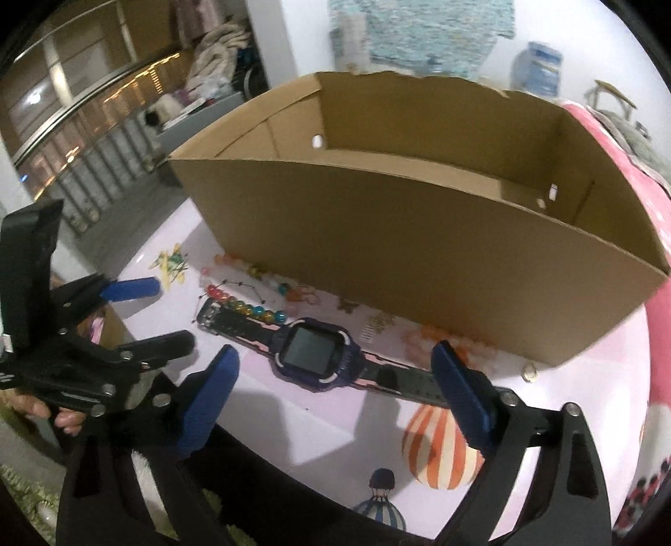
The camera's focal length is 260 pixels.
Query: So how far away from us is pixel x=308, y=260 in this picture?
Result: 172 millimeters
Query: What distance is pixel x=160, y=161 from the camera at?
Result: 1803 millimeters
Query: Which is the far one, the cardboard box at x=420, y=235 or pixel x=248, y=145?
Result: Pixel x=248, y=145
